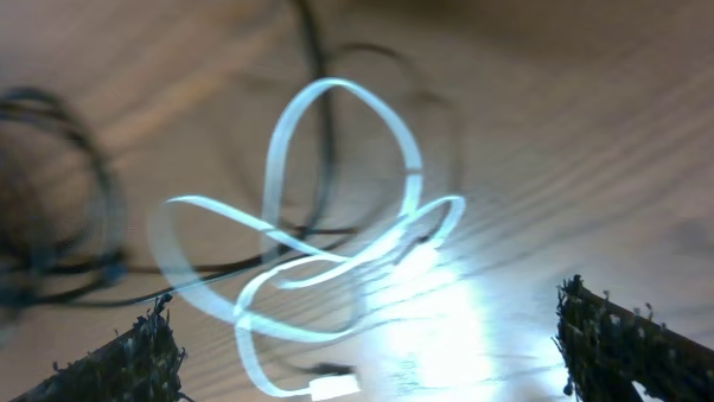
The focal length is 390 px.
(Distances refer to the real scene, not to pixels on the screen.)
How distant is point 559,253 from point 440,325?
77 millimetres

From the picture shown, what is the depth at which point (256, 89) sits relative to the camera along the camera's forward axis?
211 millimetres

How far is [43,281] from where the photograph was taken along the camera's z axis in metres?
0.28

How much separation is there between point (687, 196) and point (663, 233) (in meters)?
0.02

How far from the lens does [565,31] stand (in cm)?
17.6

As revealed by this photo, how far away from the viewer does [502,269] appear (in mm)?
210

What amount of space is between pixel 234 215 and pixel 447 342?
14.9 centimetres

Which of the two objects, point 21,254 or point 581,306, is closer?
point 581,306

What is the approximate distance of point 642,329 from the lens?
66 mm

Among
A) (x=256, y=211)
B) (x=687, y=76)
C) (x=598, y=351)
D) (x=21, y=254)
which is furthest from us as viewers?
(x=21, y=254)

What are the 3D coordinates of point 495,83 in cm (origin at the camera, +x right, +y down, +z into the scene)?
(6.7, -5.7, 18.7)

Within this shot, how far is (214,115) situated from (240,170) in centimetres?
3.4

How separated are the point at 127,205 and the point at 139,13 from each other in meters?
0.12

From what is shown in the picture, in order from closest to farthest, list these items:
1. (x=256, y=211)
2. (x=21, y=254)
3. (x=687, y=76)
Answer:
(x=687, y=76) → (x=256, y=211) → (x=21, y=254)

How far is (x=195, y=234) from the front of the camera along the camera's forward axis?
0.24 m

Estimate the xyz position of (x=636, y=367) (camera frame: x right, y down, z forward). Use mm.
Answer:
(48, 29, 67)

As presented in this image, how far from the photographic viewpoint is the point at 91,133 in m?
0.24

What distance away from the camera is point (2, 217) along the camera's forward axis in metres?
0.27

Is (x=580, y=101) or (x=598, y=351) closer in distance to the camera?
(x=598, y=351)

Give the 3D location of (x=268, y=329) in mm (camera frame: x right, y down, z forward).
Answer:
(-58, 84, 251)

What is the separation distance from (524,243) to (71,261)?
11.85 inches

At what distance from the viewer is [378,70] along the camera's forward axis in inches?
7.73

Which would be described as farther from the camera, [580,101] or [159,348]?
[580,101]
